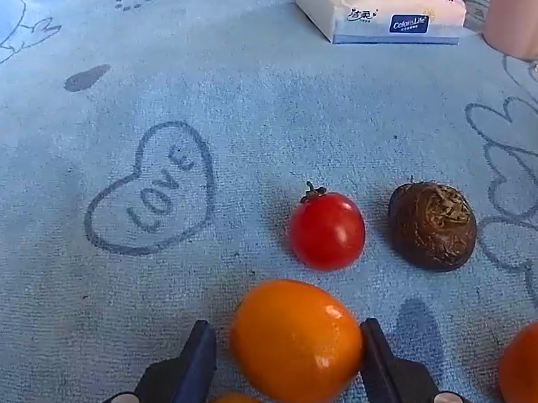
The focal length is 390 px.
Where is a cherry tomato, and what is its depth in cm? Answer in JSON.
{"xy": [326, 231], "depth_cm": 13.6}
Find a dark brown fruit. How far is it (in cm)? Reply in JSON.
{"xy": [433, 226], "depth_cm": 14.0}
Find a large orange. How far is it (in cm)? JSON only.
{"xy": [297, 344], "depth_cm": 10.0}
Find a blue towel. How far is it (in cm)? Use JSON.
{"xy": [40, 319], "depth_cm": 12.5}
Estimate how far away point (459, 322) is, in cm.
13.6
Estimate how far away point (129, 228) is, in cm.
15.3
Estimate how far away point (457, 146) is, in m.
0.20
